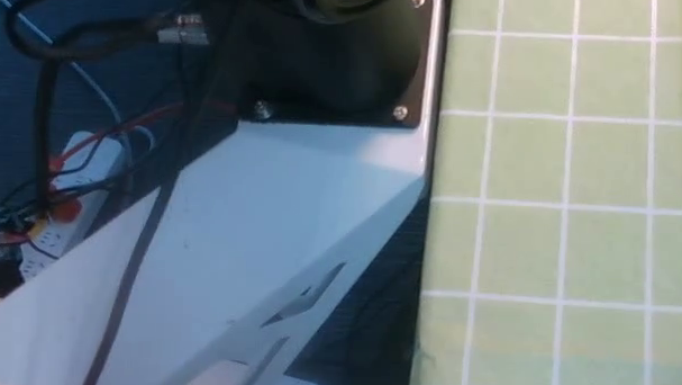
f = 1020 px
How far away from the viewer does the spot at (494, 68) sit (centimetres)? Leave out the unit. -> 50.4
Distance of the spot at (339, 167) from the lens (centimetres)? Leave out the unit. -> 51.5
Please report the distance between the lens and the spot at (171, 276). Measure in centimetres. Leave out the unit. -> 54.8
Between the spot at (118, 370) and the spot at (483, 184), which is at greater depth? -> spot at (118, 370)
Quick check: how far is the spot at (518, 374) from the spot at (483, 184) (centimetres)? Leave out the unit. -> 9.3
